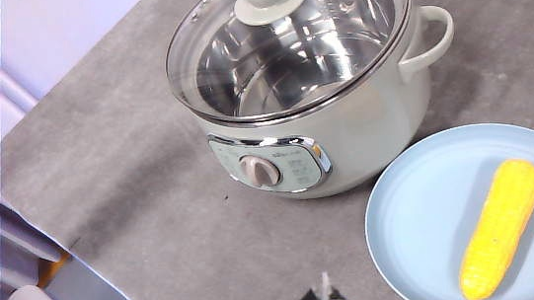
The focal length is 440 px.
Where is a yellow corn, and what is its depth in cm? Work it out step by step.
Location: (516, 185)
Edge pixels: (478, 223), (518, 238)
Size in pixels = √((518 - 478)² + (238 - 223)²) = 43 px
Actual size ≈ 3.3 cm
Depth = focal length · actual size / size in pixels = 440 · 3.3 / 43 = 33.8 cm
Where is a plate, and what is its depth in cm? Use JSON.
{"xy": [426, 199], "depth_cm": 42.9}
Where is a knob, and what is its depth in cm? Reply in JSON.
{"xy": [260, 170], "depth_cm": 40.0}
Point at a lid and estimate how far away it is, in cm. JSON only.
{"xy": [255, 55], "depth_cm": 49.0}
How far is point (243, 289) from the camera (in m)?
0.45
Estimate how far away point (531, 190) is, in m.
0.37
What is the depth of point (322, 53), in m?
0.51
